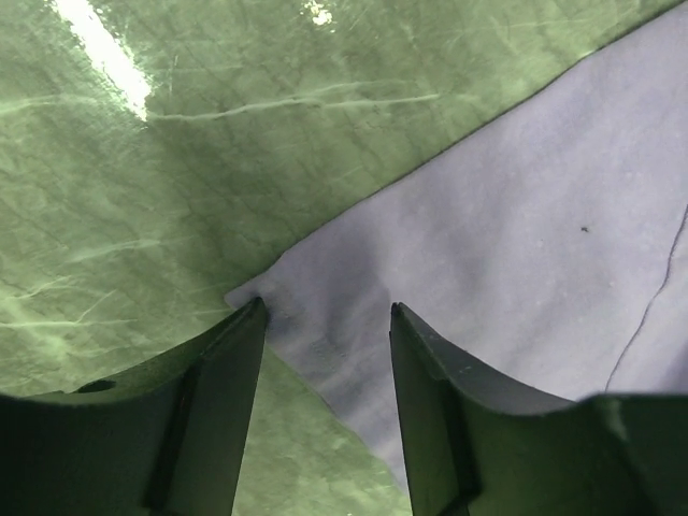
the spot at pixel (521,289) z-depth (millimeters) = 175
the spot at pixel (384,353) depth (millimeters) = 175
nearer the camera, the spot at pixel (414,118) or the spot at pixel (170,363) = spot at pixel (170,363)
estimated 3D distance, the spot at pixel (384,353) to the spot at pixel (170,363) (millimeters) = 104
